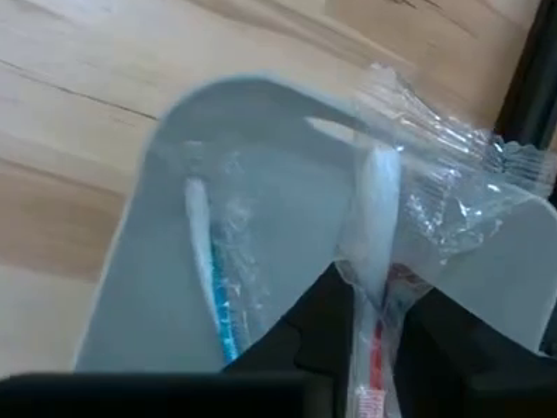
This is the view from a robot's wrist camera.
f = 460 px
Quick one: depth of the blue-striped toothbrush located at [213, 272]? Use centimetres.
about 18.7 centimetres
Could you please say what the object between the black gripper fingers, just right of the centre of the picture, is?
It looks like a white and red toothbrush in a clear plastic wrapper.
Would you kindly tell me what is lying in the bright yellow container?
The container is actually grey rather than yellow, and it holds items in clear plastic wrappers.
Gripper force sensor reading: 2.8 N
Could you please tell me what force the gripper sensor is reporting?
It reports 2.8 N.
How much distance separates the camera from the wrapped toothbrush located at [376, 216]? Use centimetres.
about 9.6 centimetres
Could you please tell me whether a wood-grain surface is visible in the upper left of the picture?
Yes, a light wood-grain surface is visible there.
